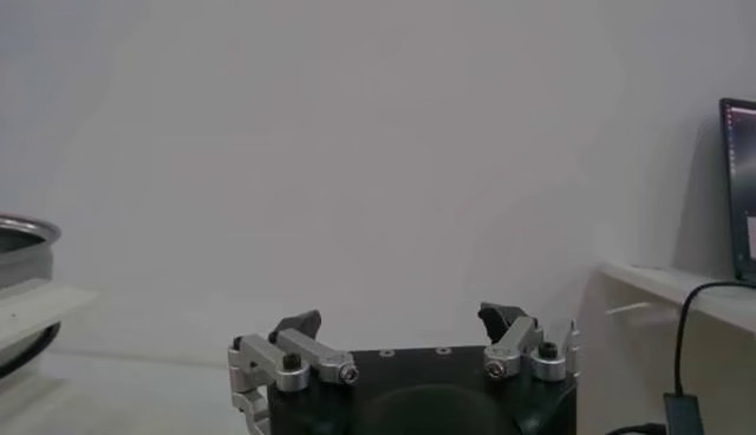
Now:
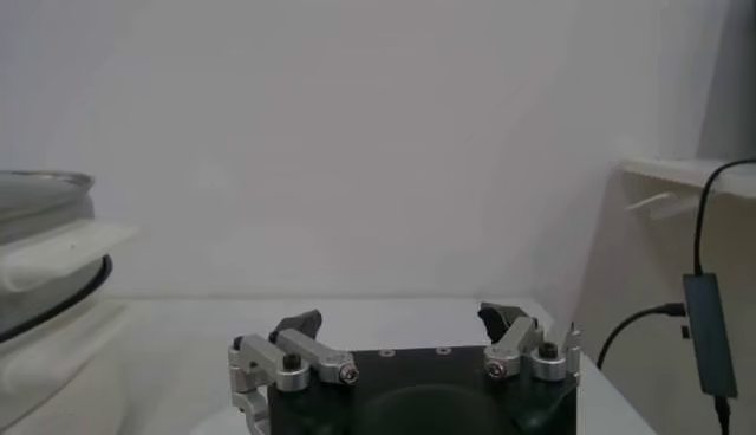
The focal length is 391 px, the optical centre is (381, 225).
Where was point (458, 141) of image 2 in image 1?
[445, 228]
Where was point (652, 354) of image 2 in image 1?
out of view
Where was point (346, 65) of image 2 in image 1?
[343, 143]
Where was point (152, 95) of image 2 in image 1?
[145, 147]
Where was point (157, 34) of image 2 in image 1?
[162, 92]
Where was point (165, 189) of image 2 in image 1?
[140, 242]
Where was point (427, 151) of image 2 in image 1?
[412, 234]
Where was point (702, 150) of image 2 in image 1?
[675, 265]
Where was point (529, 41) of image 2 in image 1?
[519, 143]
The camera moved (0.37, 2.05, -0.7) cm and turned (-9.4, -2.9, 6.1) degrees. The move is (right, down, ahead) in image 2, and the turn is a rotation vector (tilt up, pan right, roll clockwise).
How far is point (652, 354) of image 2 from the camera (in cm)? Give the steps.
In image 1: out of view, so can't triangulate
Depth by eye ≈ 52.6 cm
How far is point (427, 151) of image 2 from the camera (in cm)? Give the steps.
In image 1: (412, 234)
Lens distortion: small
Corrected for the turn = (412, 234) rotated by (9.4, 2.9, -6.1) degrees = (430, 165)
Shift in y = 165 - 151 = 14 px
Pixels from centre = 165 - 225 = -60 px
Depth = (focal length · move down - pixels from centre · move ahead) / shift = (391 · 2.05 - (-60) · (-0.7)) / 14 = (801.55 - 42) / 14 = 759.55 / 14 = 54.3 cm
